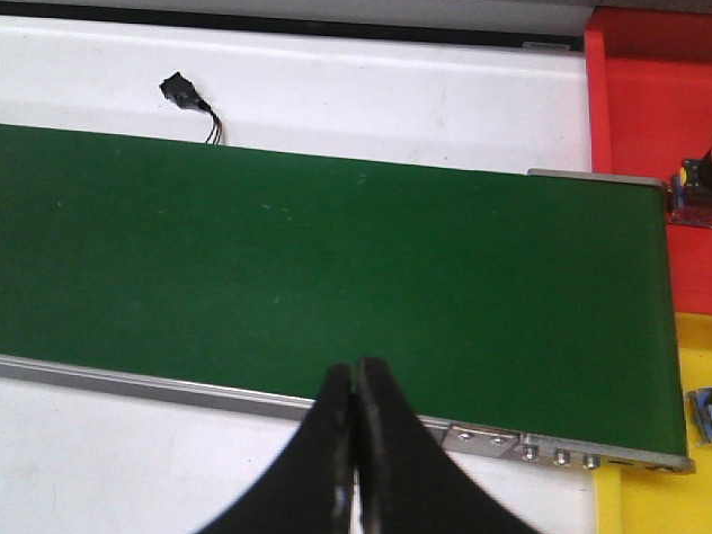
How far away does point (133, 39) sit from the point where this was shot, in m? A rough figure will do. 0.49 meters.
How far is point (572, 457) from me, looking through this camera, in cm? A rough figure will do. 28 centimeters.
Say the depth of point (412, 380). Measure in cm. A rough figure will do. 28 centimeters.
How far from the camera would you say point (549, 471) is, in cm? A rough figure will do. 33 centimeters.
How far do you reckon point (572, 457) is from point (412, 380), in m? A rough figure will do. 0.09 meters.
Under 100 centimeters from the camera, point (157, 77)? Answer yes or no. Yes.
